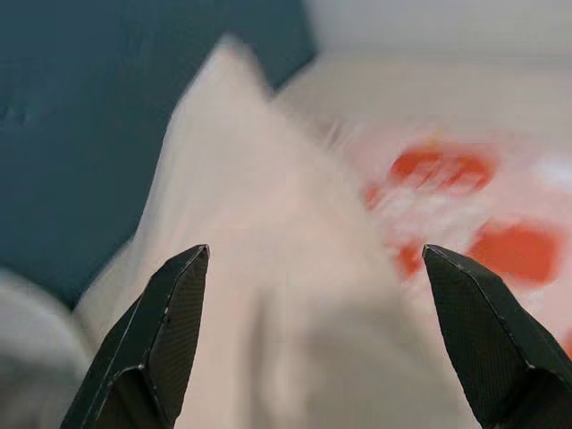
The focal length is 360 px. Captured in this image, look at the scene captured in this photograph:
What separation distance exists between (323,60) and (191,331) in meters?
0.918

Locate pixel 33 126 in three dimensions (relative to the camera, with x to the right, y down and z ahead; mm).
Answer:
(-409, -136, 583)

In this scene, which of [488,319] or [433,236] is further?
[433,236]

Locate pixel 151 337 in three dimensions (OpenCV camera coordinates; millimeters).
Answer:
(-27, 25, 71)

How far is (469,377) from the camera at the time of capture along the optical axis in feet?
0.282

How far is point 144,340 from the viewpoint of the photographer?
0.071m

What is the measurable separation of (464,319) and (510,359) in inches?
0.72

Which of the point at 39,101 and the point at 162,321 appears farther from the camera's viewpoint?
the point at 39,101

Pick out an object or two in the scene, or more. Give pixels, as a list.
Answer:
- orange-printed pillow (464,205)
- headboard (88,116)
- cream pillow (269,267)

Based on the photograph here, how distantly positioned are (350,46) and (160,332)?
0.901 meters

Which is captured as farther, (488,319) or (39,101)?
(39,101)

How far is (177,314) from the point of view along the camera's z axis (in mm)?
82

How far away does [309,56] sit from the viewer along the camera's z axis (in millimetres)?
937

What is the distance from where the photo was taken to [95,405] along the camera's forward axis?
0.199 feet

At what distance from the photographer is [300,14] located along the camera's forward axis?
2.957ft

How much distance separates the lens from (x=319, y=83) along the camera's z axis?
905 mm

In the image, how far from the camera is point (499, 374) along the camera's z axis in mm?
75
